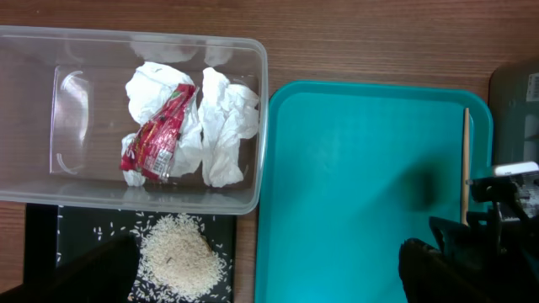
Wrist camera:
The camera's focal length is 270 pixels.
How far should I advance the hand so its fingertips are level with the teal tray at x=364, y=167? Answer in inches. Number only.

10.2

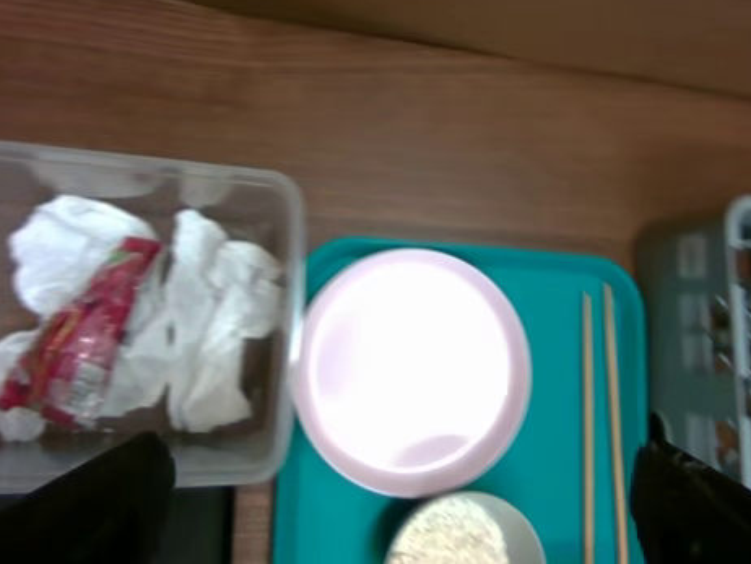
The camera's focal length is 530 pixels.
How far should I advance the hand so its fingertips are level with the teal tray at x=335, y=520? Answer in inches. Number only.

7.9

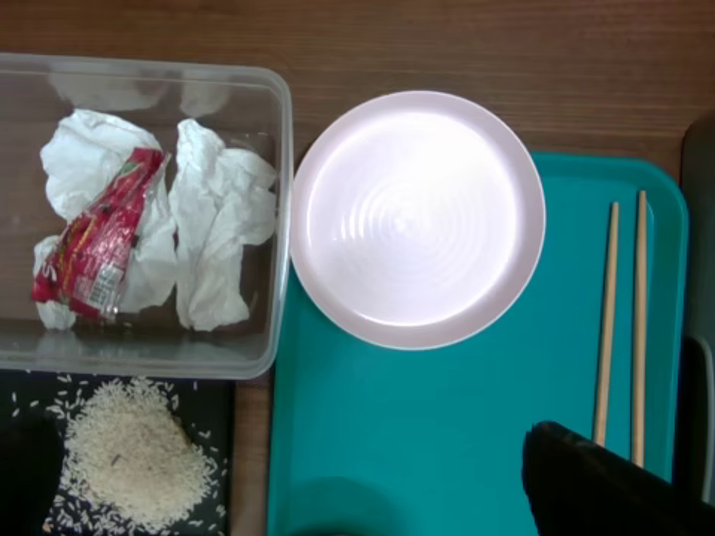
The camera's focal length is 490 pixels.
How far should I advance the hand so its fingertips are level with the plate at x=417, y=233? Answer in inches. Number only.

10.9

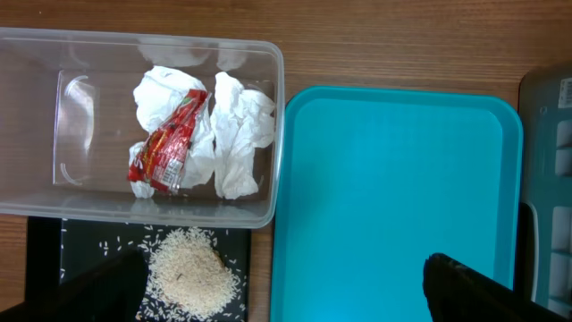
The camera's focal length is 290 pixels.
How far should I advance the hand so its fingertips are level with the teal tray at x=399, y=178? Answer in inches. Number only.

10.2

